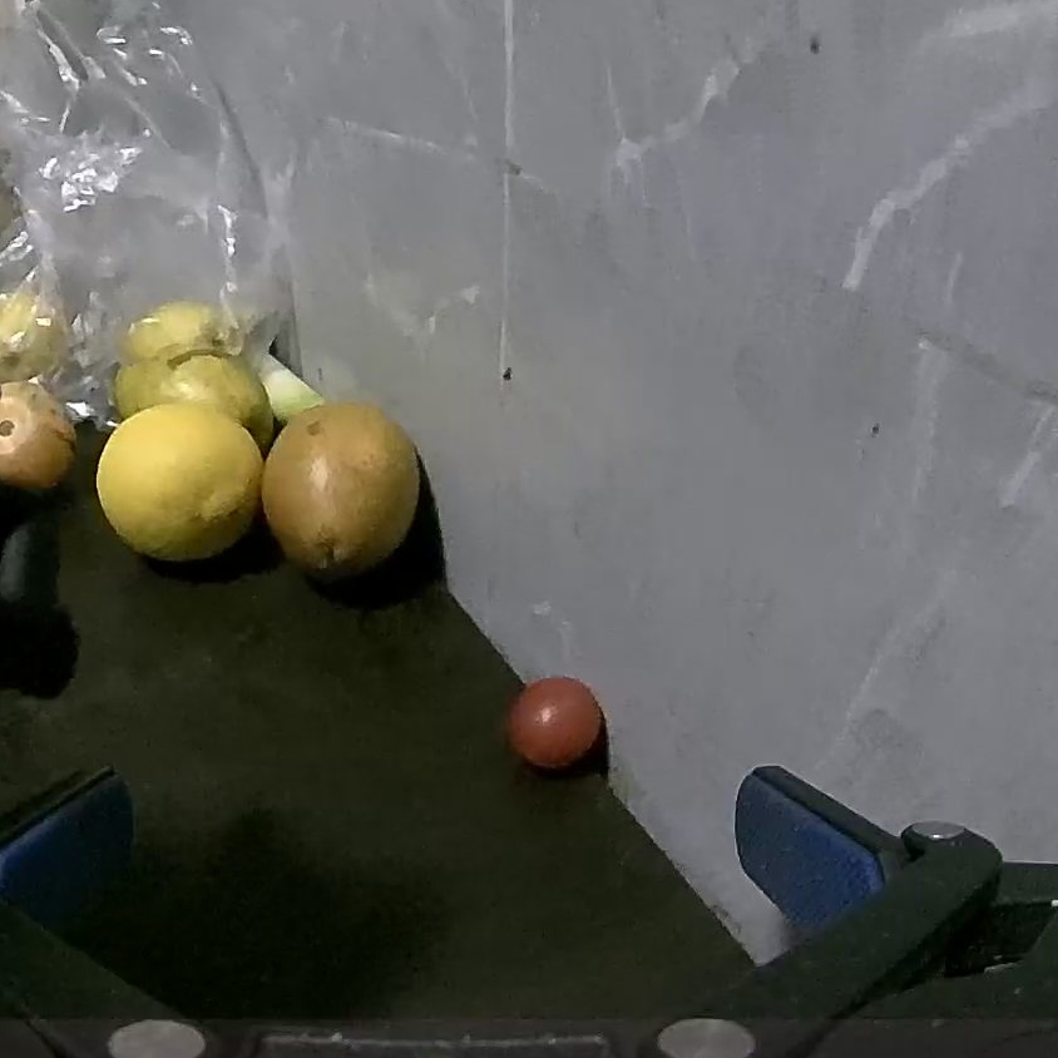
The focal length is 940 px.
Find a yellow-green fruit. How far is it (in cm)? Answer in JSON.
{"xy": [182, 469], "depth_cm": 29.6}
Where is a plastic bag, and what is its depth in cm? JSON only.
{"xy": [125, 157], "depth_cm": 36.7}
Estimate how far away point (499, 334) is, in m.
0.24
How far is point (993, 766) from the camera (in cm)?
12.6
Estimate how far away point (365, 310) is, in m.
0.33
